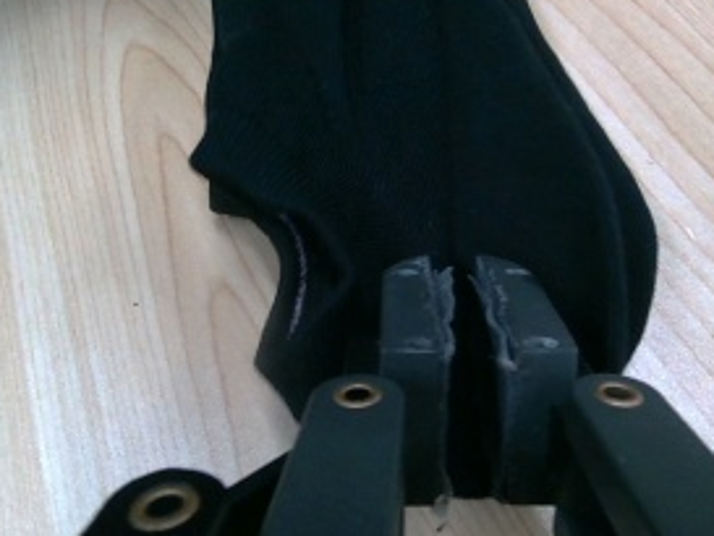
Input: Looking at this photo, what's the depth of pixel (673, 168)? Use mm. Tell me briefly.
Output: I'd say 121 mm.
Input: depth of the sock at (430, 121)
Use mm. Tell me briefly.
Output: I'd estimate 121 mm.
Input: Has pixel (440, 32) got more than 80 mm of space between it and the camera?
Output: Yes.
Input: Give me the range from the camera to pixel (600, 218). Use mm. Tell me briefly.
Output: Roughly 93 mm from the viewpoint.
Input: What's the 3D distance the sock at (430, 121) to pixel (440, 32)? Use mm. Tell me briefly.
Output: Around 25 mm.
Input: What is the distance between pixel (435, 495) and pixel (435, 155), measured point to point? Use mm. Tell me briefly.
Output: Roughly 67 mm.
Input: Checking: how far is pixel (681, 134) from my camera right now? Use mm. Tell me briefly.
Output: I'd say 124 mm.
Input: Length of the straight line joining pixel (145, 192) and pixel (673, 168)? Use mm. Tell me briefly.
Output: The distance is about 127 mm.
